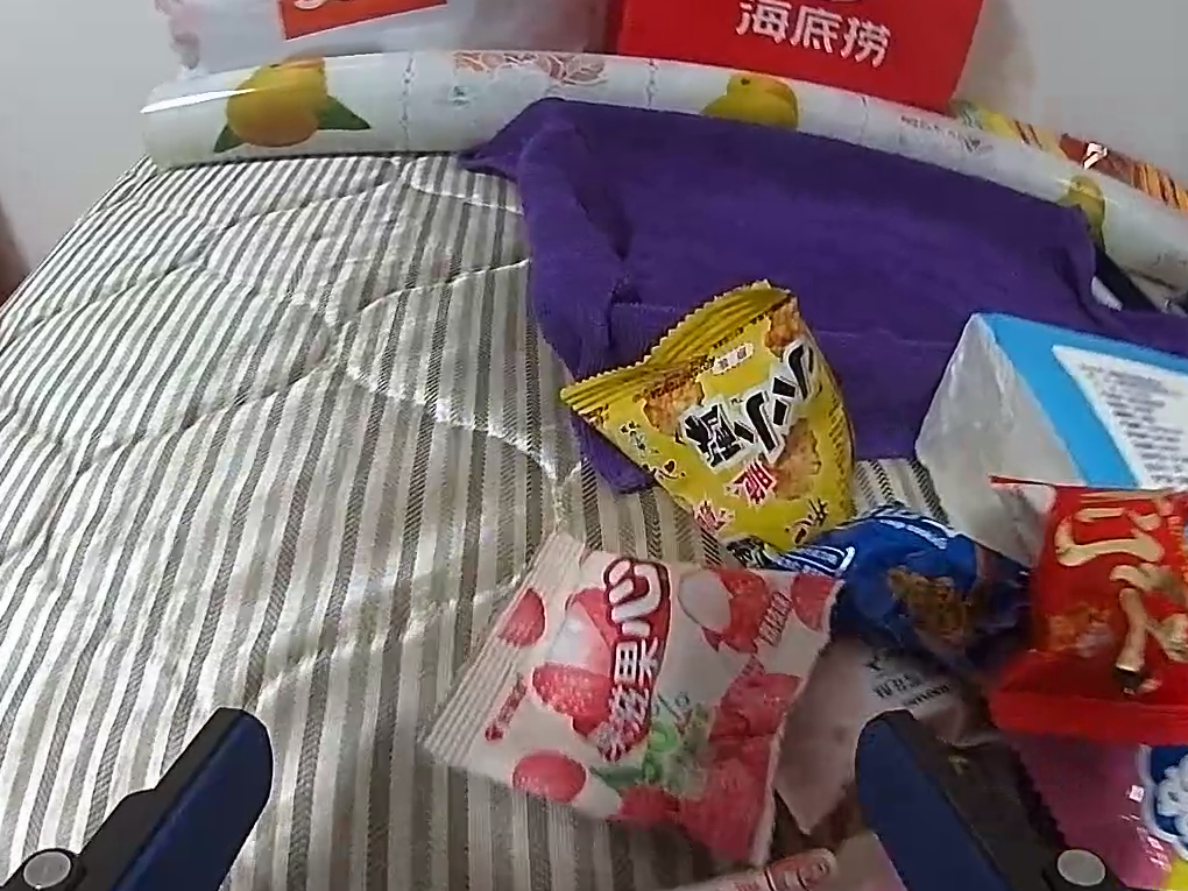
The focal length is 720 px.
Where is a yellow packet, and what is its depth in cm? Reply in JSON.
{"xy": [736, 416], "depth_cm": 15.7}
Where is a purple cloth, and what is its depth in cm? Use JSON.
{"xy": [651, 211], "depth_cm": 30.9}
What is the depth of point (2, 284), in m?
0.528
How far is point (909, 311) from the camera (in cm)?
27.8
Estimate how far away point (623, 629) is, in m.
0.147
